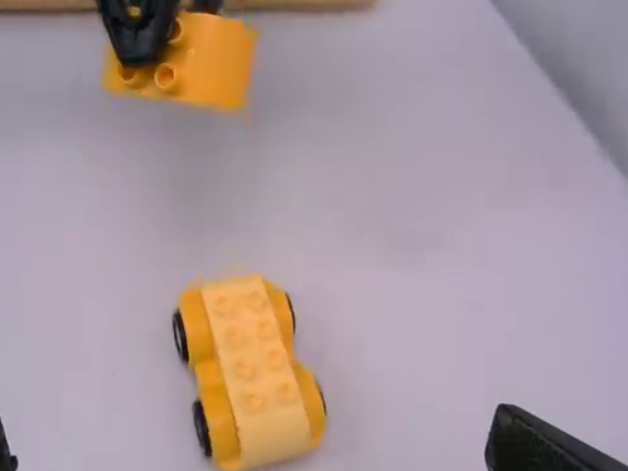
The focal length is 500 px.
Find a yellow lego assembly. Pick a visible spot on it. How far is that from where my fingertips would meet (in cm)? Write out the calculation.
Where the fingertips would meet: at (248, 437), depth ≈ 9.5 cm
Yellow lego assembly: at (202, 71), depth ≈ 18.1 cm
Ahead = object depth - fingertip depth = 18.1 - 9.5 = 8.6 cm
Right of the fingertips ≈ -1.6 cm
Down from the fingertips ≈ -10.3 cm
Distance = sqrt(ahead^2 + right^2 + down^2) = sqrt(8.6^2 + (-1.6)^2 + (-10.3)^2) = 13.5 cm
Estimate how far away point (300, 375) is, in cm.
23.4
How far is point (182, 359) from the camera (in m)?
0.253
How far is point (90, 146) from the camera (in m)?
0.333
